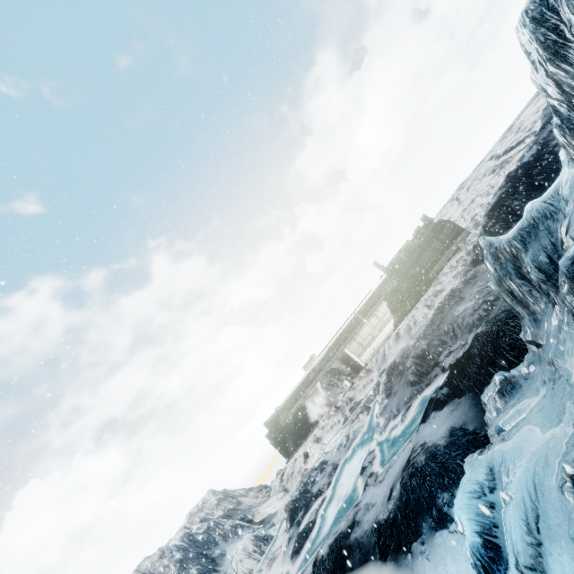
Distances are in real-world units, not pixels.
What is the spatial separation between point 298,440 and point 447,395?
1068 inches

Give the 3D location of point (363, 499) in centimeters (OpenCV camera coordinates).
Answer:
(289, 799, 1080)

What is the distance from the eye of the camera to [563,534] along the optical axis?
3883 mm

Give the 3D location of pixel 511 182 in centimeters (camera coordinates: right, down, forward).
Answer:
(1540, -716, 1967)

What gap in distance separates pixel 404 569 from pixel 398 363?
11.0 meters

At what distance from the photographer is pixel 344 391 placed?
101ft

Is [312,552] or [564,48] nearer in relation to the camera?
[564,48]

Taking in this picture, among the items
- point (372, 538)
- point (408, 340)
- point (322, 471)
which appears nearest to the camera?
point (372, 538)

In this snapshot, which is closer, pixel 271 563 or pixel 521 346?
pixel 521 346

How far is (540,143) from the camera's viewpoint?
20688 millimetres

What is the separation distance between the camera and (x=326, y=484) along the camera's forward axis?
54.9 feet

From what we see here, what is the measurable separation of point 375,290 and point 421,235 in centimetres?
831

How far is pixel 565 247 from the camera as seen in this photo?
4.41 meters

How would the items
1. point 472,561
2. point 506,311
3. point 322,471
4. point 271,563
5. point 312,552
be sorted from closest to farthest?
point 472,561 → point 506,311 → point 312,552 → point 271,563 → point 322,471

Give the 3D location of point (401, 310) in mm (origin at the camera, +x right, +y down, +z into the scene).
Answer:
(12569, 2612, 31547)

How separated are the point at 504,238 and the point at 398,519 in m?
7.79

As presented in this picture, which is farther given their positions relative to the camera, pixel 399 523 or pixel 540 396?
pixel 399 523

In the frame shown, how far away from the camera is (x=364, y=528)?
9.30m

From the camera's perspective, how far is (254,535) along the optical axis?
19.4 meters

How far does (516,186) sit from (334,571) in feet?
76.0

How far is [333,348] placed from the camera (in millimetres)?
35125

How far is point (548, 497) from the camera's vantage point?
4.26 meters

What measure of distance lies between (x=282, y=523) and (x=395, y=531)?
16746 mm
